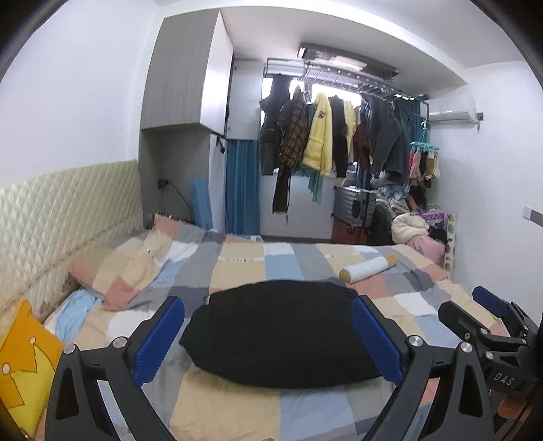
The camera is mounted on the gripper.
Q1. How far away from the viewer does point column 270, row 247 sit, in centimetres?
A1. 118.8 cm

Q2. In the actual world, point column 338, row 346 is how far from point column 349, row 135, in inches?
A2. 61.4 in

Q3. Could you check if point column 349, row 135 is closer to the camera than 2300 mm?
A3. yes

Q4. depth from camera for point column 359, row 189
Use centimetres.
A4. 212.3 cm

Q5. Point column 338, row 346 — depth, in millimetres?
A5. 411 mm

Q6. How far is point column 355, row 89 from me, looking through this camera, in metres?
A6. 1.815 m

